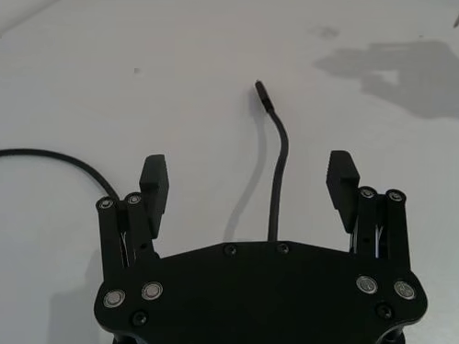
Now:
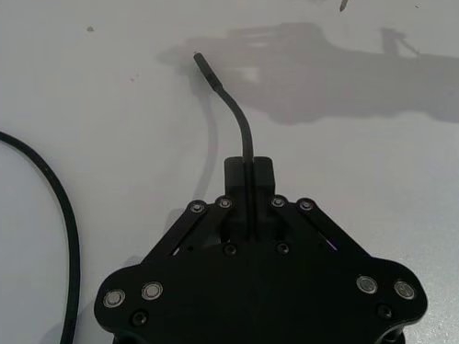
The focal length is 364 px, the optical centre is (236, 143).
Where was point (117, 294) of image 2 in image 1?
on the gripper
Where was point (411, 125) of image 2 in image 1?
[403, 148]
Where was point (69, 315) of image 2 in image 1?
hidden
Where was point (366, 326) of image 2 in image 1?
on the gripper
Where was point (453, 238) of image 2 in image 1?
[442, 242]
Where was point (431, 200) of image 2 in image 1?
[423, 210]
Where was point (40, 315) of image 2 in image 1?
hidden
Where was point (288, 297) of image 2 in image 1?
on the gripper
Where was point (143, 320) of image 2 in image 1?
on the gripper
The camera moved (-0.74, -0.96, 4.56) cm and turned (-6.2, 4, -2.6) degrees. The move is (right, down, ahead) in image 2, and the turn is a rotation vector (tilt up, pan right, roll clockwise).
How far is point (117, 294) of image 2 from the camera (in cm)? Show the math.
In image 1: it moves with the camera, so can't triangulate
Depth by eye ~ 10.2 cm
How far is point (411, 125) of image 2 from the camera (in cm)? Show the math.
In image 1: (403, 148)
Lens distortion: small
With the camera's turn undone = (403, 148) rotated by (6.2, -4, 2.6) degrees = (374, 116)
Parallax in x = 374 - 411 = -37 px
Pixels from centre = 374 - 236 = 138 px
Depth = (focal length * move right - pixels from centre * move ahead) / parallax = (364 * (-0.74) - 138 * 4.56) / (-37) = (-269.36 - 629.28) / (-37) = -898.64 / (-37) = 24.3 cm
